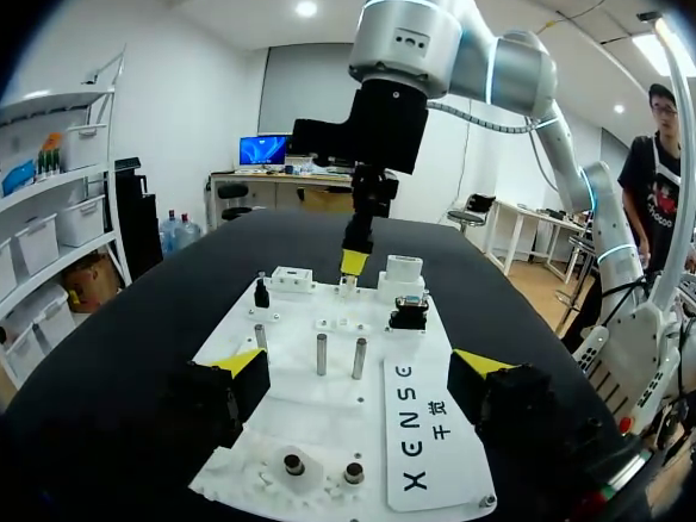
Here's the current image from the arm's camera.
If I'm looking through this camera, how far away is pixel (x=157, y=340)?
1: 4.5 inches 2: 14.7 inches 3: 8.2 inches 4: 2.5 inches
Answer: 3
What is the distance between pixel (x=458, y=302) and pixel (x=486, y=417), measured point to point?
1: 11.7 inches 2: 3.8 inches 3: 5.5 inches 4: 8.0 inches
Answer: 1
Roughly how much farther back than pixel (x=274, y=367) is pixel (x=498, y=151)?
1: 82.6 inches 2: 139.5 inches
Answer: 1
